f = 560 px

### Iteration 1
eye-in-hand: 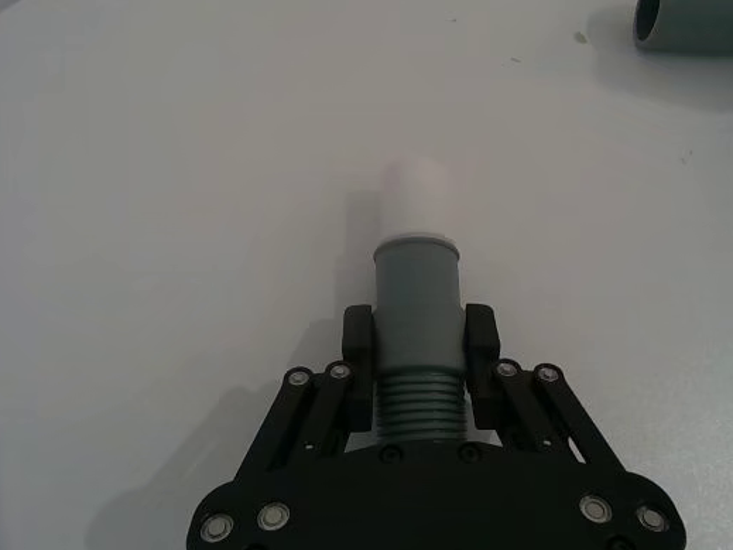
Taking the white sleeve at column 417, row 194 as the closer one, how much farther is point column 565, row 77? Just about 40 mm.

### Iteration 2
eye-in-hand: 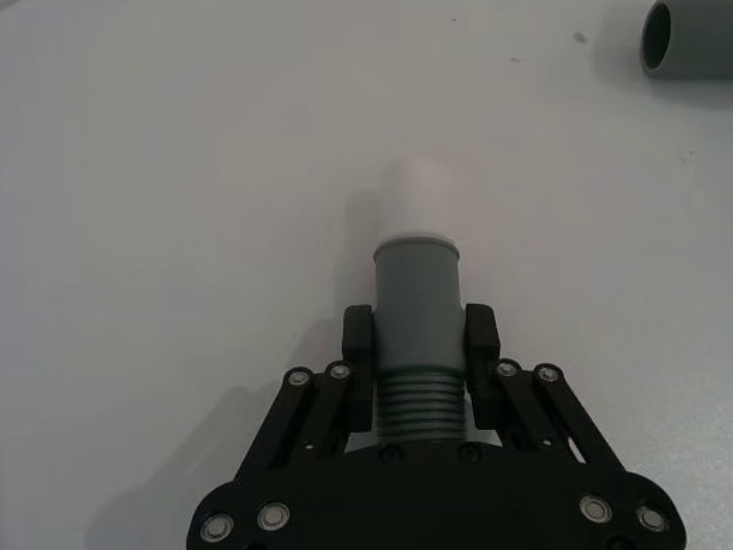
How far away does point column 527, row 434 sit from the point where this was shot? Roughly 128 mm.
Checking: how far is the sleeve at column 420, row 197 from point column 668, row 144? 112 mm

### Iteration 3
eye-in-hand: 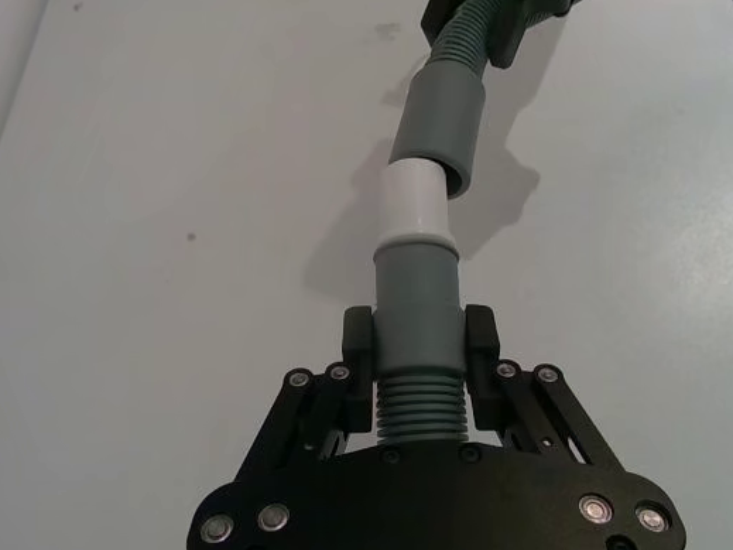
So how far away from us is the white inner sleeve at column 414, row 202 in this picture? 162 mm, roughly.
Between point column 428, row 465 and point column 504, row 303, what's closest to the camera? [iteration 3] Pretty sure it's point column 428, row 465.
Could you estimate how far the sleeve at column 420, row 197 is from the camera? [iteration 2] Its depth is about 172 mm.
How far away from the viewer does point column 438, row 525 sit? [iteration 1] Estimated at 95 mm.
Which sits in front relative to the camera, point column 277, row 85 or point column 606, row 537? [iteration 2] It looks like point column 606, row 537 is nearer.
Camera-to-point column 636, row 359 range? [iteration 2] The camera is 171 mm from point column 636, row 359.
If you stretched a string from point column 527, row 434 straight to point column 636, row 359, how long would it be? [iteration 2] Roughly 65 mm in a straight line.
